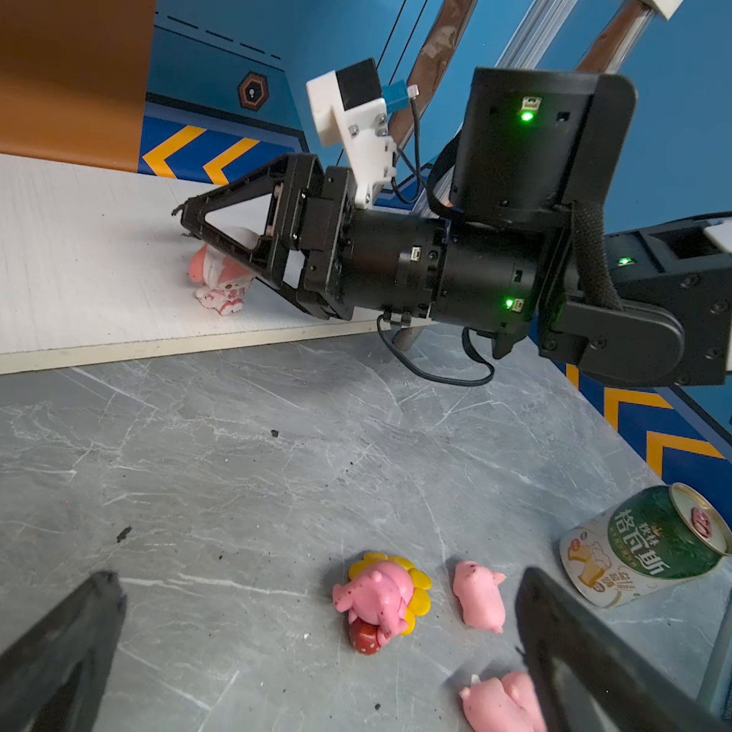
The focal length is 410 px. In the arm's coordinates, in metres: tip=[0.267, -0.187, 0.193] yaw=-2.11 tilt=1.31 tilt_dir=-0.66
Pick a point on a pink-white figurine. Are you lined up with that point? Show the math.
Pink-white figurine: at (477, 583)
Where the gripper would land if it went straight down: (166, 725)
Gap right in the image ~ 0.202 m
Gap up in the image ~ 0.083 m
Image right, in the arm's axes = (cos(yaw), sin(yaw)) = (cos(-2.11), sin(-2.11)) = (-0.513, -0.858)
Image up, in the arm's axes = (-sin(yaw), cos(yaw)) = (0.858, -0.513)
Move = gap right * image right + gap up * image up = 0.202 * (-0.513, -0.858) + 0.083 * (0.858, -0.513) = (-0.032, -0.216) m
New position = tip + move = (0.267, -0.187) + (-0.032, -0.216) = (0.235, -0.403) m
Length of the move = sqrt((-0.032)**2 + (-0.216)**2) = 0.218 m
Lined up (within 0.02 m)? 0.218 >= 0.02, so no
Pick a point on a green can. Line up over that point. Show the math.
Green can: at (656, 542)
Where the gripper would land if it went straight down: (166, 725)
Gap right in the image ~ 0.326 m
Gap up in the image ~ 0.104 m
Image right, in the arm's axes = (cos(yaw), sin(yaw)) = (cos(-2.11), sin(-2.11)) = (-0.513, -0.858)
Image up, in the arm's axes = (-sin(yaw), cos(yaw)) = (0.858, -0.513)
Move = gap right * image right + gap up * image up = 0.326 * (-0.513, -0.858) + 0.104 * (0.858, -0.513) = (-0.078, -0.333) m
New position = tip + move = (0.267, -0.187) + (-0.078, -0.333) = (0.189, -0.520) m
Length of the move = sqrt((-0.078)**2 + (-0.333)**2) = 0.342 m
Already lined up (within 0.02 m)? 0.342 >= 0.02, so no
